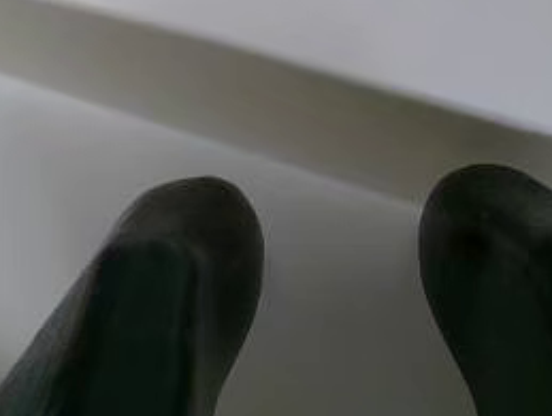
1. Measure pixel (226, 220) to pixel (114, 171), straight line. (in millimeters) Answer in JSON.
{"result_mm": 56}
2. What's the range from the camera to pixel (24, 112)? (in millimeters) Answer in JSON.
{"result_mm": 149}
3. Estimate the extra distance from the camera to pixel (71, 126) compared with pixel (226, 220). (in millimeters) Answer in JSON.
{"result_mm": 59}
